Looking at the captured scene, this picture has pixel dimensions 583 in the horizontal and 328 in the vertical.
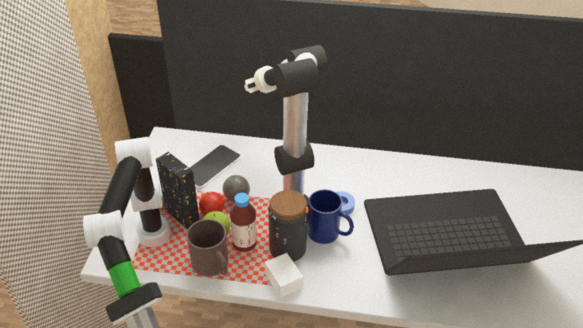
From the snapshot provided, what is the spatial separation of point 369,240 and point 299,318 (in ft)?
3.328

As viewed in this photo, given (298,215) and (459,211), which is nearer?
(298,215)

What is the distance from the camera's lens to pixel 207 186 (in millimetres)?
1474

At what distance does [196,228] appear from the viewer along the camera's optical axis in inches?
49.97

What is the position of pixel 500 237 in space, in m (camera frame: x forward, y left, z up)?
(1.348, -0.472, -0.166)

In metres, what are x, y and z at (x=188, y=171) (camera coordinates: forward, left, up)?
(1.265, 0.221, -0.017)

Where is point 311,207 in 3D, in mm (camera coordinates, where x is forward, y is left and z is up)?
(1286, -43, -95)

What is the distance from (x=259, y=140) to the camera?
160.7cm

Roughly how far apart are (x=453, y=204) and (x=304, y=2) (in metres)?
0.633

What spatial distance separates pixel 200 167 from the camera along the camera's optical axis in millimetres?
1512

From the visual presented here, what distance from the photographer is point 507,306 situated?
122.7 cm

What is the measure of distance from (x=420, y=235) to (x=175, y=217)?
56.6cm

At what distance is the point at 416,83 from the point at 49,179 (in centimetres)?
99.8

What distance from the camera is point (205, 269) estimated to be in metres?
1.253

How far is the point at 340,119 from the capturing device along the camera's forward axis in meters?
1.767

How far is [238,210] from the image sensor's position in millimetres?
1247

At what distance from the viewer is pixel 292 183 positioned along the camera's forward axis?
1311 mm

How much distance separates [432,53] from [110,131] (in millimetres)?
1514

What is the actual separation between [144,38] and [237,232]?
1.392 meters
